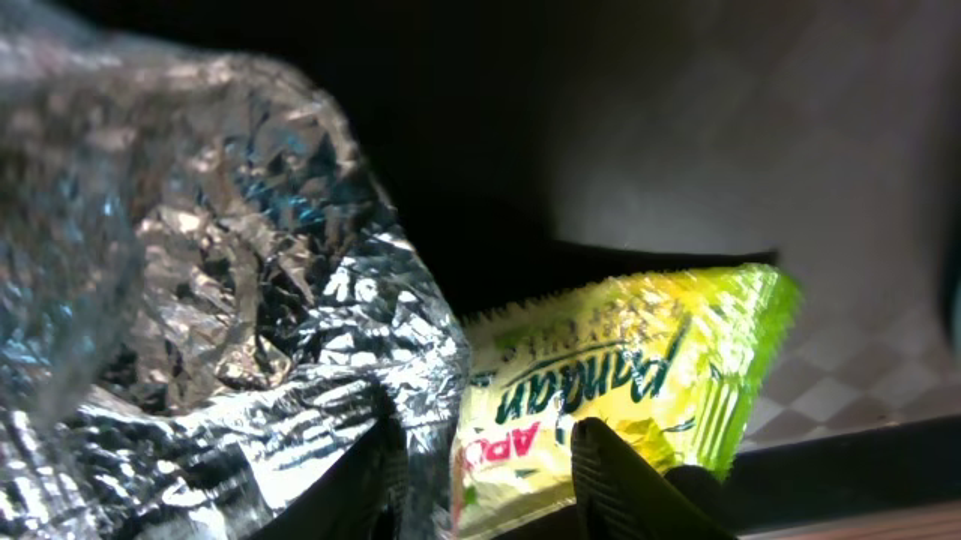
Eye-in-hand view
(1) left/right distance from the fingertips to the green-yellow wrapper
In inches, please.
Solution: 1.3 in to the right
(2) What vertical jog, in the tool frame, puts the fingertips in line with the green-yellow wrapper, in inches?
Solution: 0.6 in up
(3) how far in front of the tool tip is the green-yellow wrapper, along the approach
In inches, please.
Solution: 0.4 in
